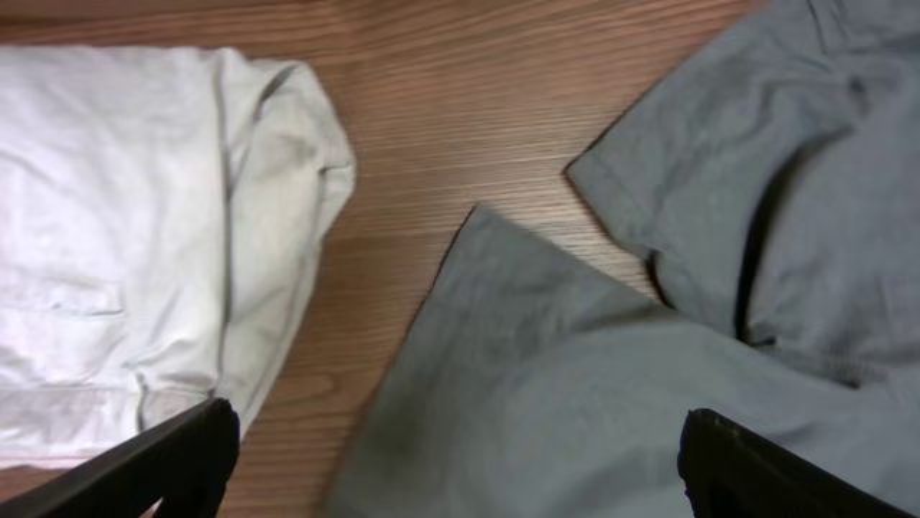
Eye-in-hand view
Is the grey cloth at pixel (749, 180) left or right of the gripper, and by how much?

Right by 19.3 cm.

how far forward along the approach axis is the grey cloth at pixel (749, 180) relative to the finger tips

23.3 cm.

